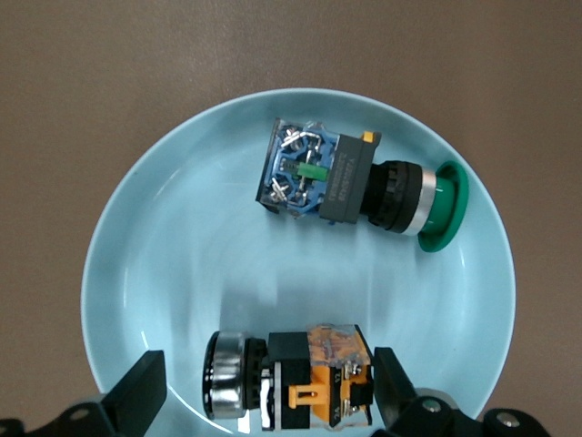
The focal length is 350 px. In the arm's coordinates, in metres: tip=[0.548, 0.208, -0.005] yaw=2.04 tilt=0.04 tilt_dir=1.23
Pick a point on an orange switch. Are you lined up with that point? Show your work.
Orange switch: pixel (291, 378)
Going straight down, the gripper lands at: (271, 355)
Offset right in the picture: about 0.009 m
Offset up in the picture: about 0.005 m, ignoring height (the point only appears below the landing spot because of the viewpoint)
Picture right, in the arm's axes = (cos(yaw), sin(yaw)) = (cos(2.04), sin(2.04)) = (-0.452, 0.892)
Picture up, in the arm's axes = (-sin(yaw), cos(yaw)) = (-0.892, -0.452)
Move = offset right * picture right + offset up * picture up = 0.009 * (-0.452, 0.892) + 0.005 * (-0.892, -0.452) = (-0.009, 0.006) m
Target = tip + move = (0.548, 0.208) + (-0.009, 0.006) = (0.539, 0.214) m
Length of the move = sqrt((-0.009)^2 + 0.006^2) = 0.011 m
Lined up (within 0.02 m)? 0.011 < 0.02, so yes
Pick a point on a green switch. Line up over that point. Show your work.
Green switch: pixel (360, 187)
Going straight down, the gripper lands at: (271, 355)
Offset right in the picture: about 0.037 m
Offset up in the picture: about 0.078 m
Picture right, in the arm's axes = (cos(yaw), sin(yaw)) = (cos(2.04), sin(2.04)) = (-0.452, 0.892)
Picture up, in the arm's axes = (-sin(yaw), cos(yaw)) = (-0.892, -0.452)
Move = offset right * picture right + offset up * picture up = 0.037 * (-0.452, 0.892) + 0.078 * (-0.892, -0.452) = (-0.086, -0.002) m
Target = tip + move = (0.548, 0.208) + (-0.086, -0.002) = (0.462, 0.206) m
Length of the move = sqrt((-0.086)^2 + (-0.002)^2) = 0.086 m
Lined up already (within 0.02 m)? 0.086 >= 0.02, so no
